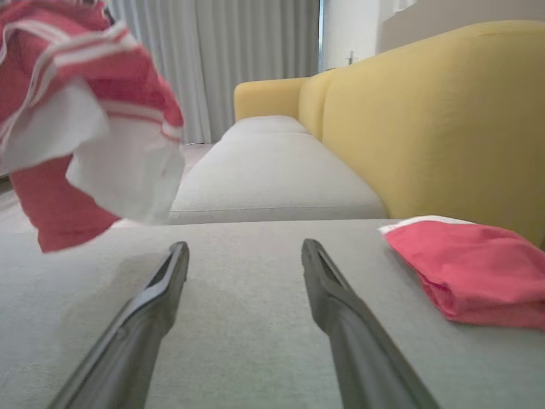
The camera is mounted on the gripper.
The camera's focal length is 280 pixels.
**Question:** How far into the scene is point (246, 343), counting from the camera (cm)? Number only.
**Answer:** 23.0

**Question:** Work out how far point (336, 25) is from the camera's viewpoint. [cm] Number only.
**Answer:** 256.2

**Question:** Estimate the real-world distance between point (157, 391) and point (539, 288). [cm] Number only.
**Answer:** 32.1

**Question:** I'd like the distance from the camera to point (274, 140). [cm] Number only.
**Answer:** 134.6

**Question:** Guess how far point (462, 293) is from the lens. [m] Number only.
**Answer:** 0.248

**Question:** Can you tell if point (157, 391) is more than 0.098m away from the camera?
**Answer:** Yes

